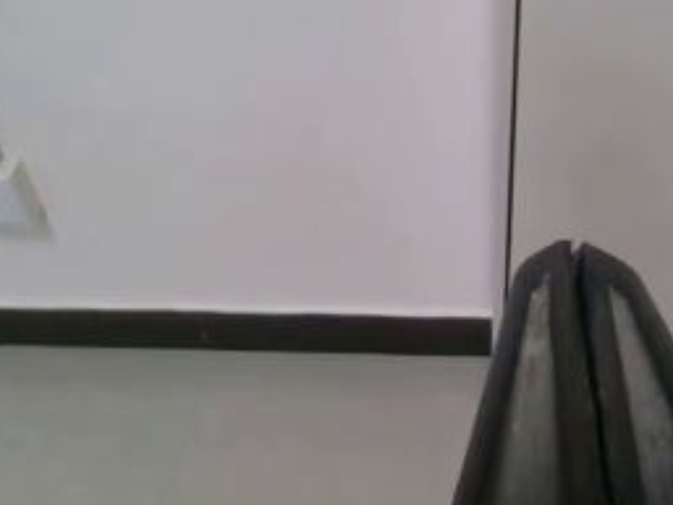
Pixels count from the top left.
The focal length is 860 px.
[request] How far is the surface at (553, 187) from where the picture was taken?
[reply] 27.4 inches
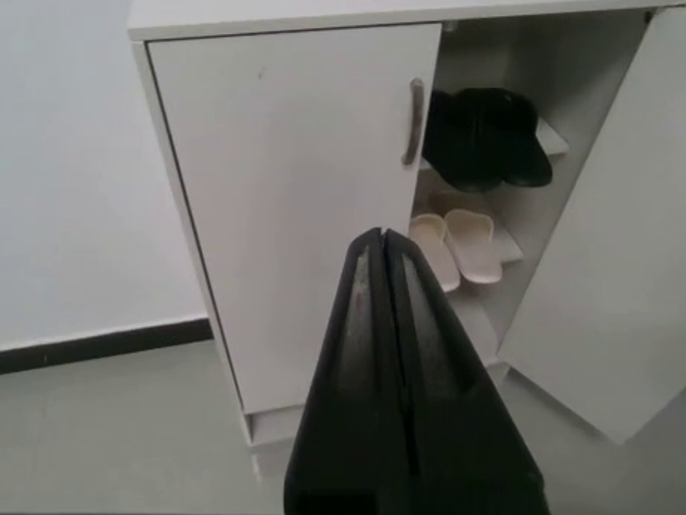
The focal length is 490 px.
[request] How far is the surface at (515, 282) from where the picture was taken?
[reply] 37.5 inches
